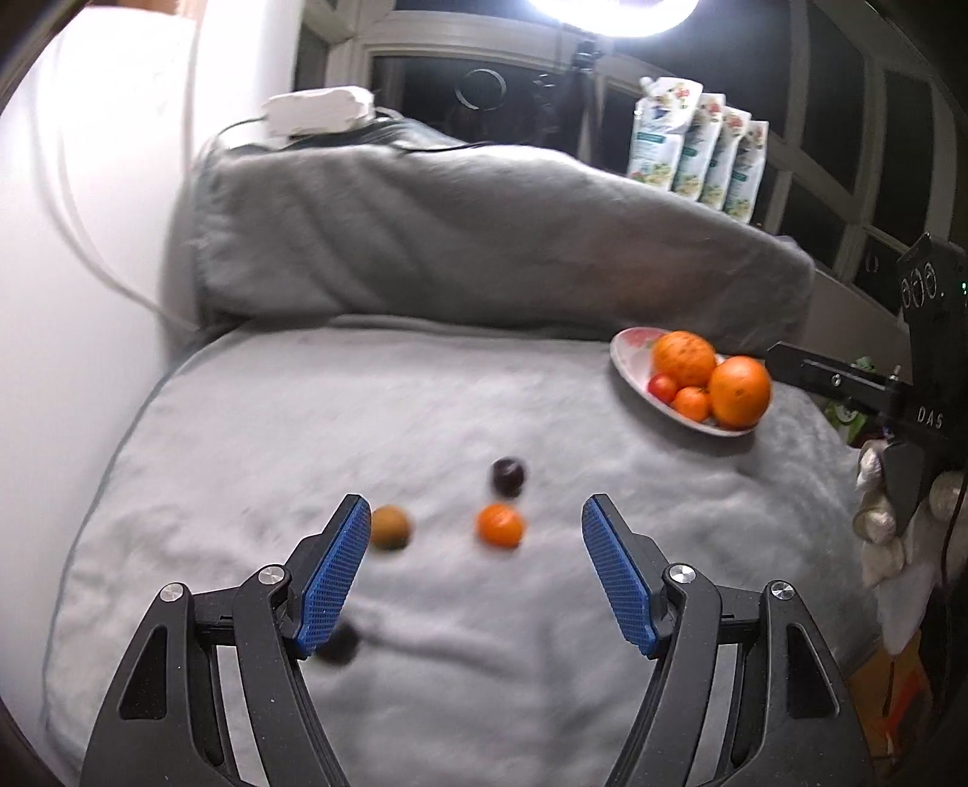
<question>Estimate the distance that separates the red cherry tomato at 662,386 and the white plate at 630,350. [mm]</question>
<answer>About 74 millimeters, straight-line.</answer>
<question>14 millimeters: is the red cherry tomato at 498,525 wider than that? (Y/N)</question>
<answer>Y.</answer>
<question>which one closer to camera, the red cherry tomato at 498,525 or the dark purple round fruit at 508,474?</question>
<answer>The red cherry tomato is closest.</answer>
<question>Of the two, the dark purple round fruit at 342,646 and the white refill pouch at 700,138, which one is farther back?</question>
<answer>My answer is the white refill pouch.</answer>
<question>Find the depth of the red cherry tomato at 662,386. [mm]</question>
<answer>It's 318 millimeters away.</answer>
